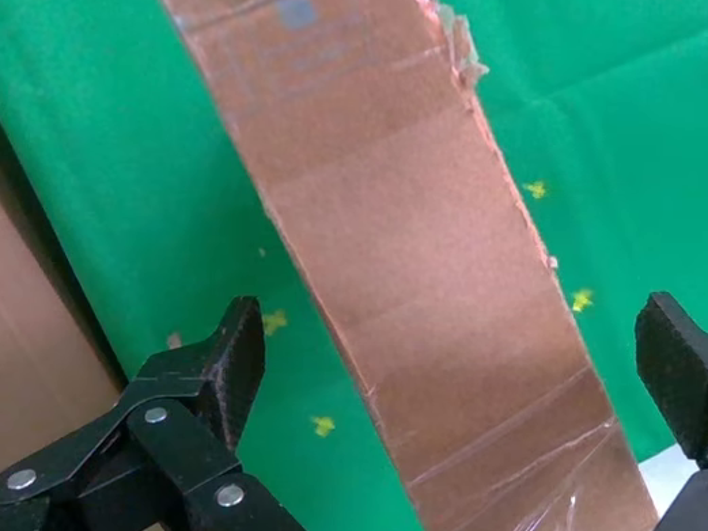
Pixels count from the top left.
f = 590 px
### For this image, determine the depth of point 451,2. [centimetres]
35.2 cm.

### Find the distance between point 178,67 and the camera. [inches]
13.3 in.

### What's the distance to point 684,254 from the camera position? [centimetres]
39.4 cm.

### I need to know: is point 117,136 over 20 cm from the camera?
Yes.

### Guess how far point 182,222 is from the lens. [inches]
13.9 in.

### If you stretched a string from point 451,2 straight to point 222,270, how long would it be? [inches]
8.3 in.

